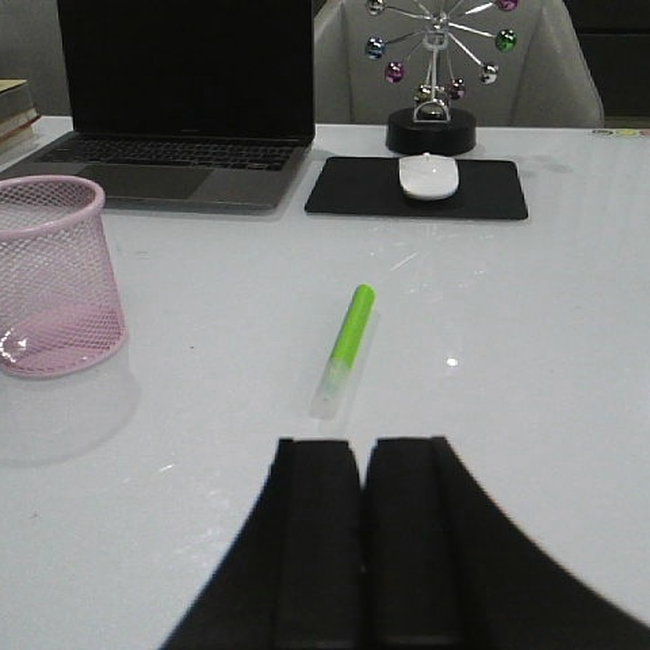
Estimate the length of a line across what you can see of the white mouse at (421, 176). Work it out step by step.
Actual span ~ 5.6 cm
Edges: (400, 176), (458, 176)
Span in the image = 458 - 400 = 58 px
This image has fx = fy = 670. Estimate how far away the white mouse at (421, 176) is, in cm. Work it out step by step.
Depth = focal length * actual span / span in the image = 670 * 5.6 / 58 = 64.7 cm
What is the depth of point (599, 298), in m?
0.49
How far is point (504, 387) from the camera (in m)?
0.40
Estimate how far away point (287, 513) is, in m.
0.09
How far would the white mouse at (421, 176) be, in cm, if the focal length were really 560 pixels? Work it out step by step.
Depth = focal length * actual span / span in the image = 560 * 5.6 / 58 = 54.1 cm
